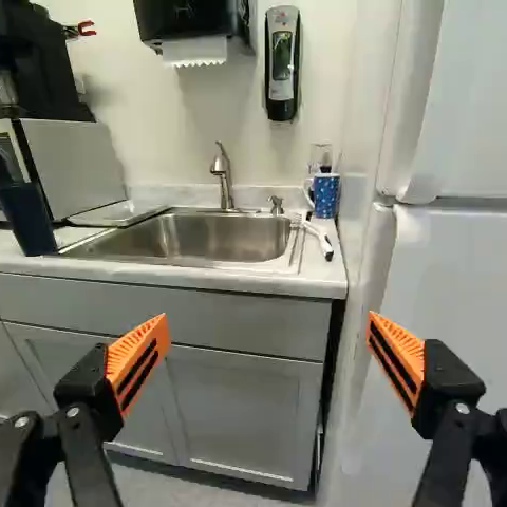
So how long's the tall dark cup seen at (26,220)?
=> About 18 centimeters.
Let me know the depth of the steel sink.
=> About 100 centimeters.
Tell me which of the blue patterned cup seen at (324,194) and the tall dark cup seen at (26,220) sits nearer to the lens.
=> The tall dark cup.
